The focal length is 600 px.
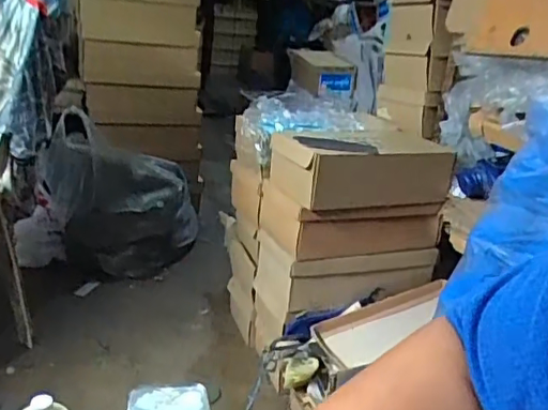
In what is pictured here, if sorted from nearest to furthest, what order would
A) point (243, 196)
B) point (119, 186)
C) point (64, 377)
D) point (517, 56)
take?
point (517, 56) → point (64, 377) → point (243, 196) → point (119, 186)

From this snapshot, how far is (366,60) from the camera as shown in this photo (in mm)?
2107

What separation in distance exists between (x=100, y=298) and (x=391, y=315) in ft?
2.313

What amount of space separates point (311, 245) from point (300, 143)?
0.604ft

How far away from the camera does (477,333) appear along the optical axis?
0.300m

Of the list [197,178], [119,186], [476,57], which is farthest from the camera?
[197,178]

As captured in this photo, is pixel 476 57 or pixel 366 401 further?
pixel 476 57

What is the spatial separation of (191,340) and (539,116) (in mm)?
915

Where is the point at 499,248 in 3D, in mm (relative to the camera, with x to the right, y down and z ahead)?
(285, 56, 751)

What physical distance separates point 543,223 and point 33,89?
821 millimetres

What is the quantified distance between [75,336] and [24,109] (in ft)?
1.748

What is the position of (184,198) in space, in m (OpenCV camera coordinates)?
(-0.261, -0.019, 1.746)

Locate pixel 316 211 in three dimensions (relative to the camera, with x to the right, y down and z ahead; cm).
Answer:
(7.4, 1.1, 104.5)

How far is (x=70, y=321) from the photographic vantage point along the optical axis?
132.9cm

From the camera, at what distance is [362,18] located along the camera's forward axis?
239.8cm

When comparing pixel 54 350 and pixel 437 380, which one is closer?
pixel 437 380

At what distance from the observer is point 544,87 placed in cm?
90.3

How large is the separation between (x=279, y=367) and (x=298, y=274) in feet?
0.562

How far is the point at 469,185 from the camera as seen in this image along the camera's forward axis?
1118 mm

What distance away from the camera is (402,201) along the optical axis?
112.1 cm

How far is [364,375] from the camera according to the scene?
309 mm

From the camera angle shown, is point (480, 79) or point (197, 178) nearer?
point (480, 79)

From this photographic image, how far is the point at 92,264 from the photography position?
1.575 meters
